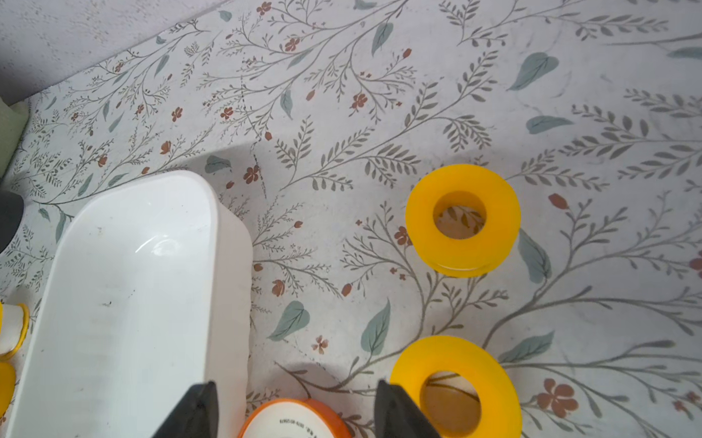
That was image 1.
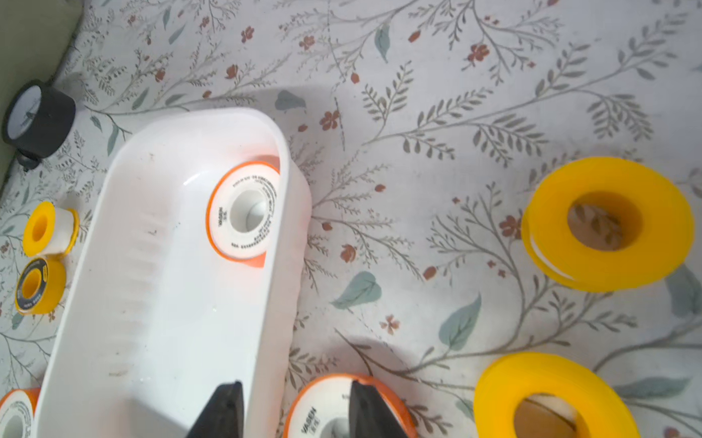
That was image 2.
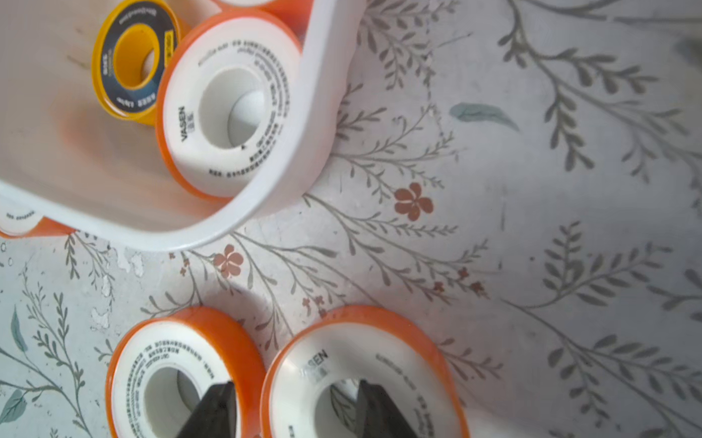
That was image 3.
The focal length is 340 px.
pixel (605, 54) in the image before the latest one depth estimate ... 8.9 inches
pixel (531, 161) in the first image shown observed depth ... 9.1 inches
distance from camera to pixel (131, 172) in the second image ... 9.7 inches
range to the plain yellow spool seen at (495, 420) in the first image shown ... 6.7 inches
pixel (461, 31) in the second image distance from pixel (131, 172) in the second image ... 10.6 inches
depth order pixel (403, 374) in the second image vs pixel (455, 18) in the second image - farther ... pixel (455, 18) in the second image
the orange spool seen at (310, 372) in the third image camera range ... 4.8 inches
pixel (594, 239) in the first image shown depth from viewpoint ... 8.2 inches
